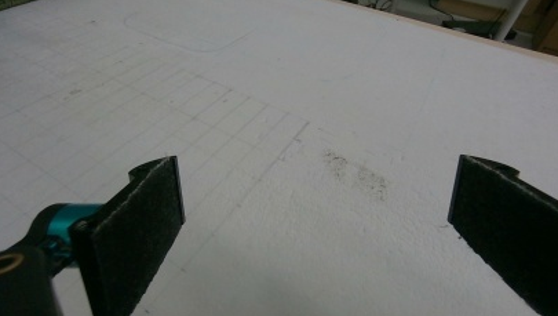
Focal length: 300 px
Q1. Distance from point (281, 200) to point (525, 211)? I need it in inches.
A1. ~5.3 in.

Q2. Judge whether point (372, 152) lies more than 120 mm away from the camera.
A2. Yes.

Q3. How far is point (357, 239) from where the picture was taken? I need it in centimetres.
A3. ~17.1 cm.

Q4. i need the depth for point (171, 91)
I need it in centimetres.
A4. ~26.1 cm.

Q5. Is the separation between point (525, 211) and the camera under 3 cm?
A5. No.

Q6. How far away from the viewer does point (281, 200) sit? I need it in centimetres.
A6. ~18.8 cm.

